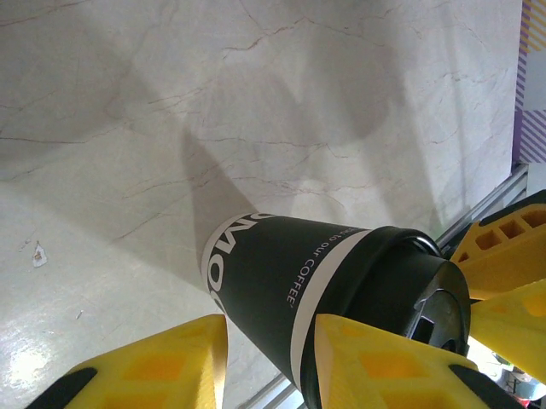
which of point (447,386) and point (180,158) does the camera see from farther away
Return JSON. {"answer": "point (180,158)"}
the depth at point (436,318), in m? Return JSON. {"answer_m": 0.114}
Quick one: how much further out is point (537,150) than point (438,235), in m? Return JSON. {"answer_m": 0.151}
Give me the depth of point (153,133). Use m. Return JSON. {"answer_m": 0.170}
